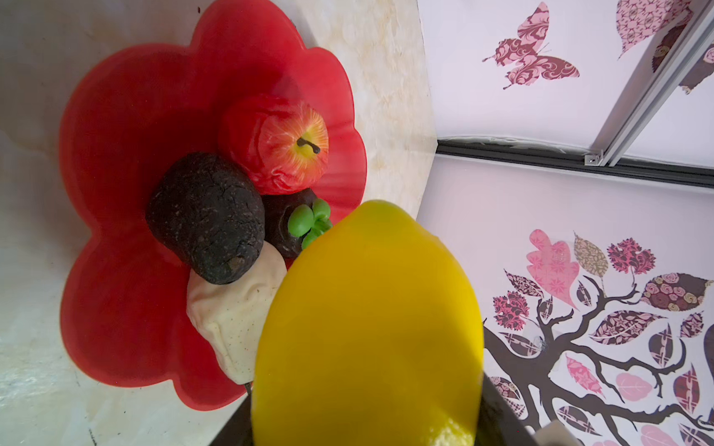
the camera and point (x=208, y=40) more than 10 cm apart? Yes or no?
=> Yes.
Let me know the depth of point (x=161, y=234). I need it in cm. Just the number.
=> 14.9
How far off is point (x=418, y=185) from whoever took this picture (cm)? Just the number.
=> 72.2
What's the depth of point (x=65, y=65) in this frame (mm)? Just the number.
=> 134
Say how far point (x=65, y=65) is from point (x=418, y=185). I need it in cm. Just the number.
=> 65.9
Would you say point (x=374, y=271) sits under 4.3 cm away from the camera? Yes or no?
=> No.
